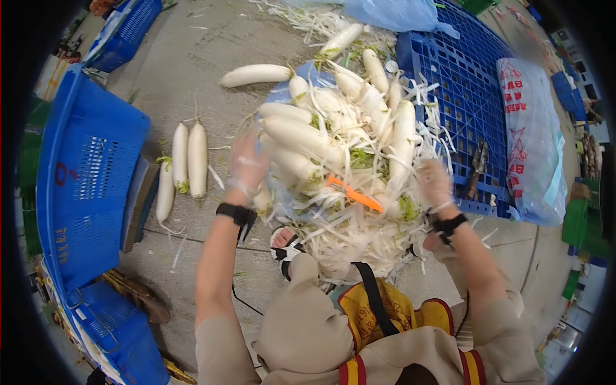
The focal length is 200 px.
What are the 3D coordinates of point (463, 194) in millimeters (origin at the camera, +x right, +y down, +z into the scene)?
(455, -8, 485)

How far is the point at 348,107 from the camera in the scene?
1.608 ft

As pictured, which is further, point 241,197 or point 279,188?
point 279,188

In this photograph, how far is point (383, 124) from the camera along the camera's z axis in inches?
19.22

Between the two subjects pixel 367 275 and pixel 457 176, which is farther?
pixel 457 176

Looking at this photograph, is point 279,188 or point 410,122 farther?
point 279,188

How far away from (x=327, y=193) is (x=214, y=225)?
0.295 metres

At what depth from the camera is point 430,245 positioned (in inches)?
21.87

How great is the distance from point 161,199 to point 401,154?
764 millimetres

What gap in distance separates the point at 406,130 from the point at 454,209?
23.4 centimetres

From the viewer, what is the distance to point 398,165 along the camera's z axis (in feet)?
1.510

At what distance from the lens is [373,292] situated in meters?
0.412

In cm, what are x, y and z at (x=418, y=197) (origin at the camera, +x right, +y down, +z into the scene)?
(27.4, 0.2, 47.4)

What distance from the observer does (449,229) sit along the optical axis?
0.356 m

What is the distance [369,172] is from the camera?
504mm

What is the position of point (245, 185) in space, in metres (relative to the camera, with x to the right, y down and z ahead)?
(-0.130, -0.021, 0.348)

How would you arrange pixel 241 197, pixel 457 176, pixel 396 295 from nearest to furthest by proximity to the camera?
1. pixel 241 197
2. pixel 396 295
3. pixel 457 176

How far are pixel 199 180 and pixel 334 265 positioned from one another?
0.489 m

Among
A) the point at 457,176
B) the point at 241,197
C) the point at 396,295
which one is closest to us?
the point at 241,197

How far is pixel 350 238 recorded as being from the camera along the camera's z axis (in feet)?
1.741

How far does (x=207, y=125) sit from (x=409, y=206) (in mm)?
692

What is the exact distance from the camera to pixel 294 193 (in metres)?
0.543

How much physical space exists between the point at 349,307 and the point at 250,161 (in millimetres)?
391
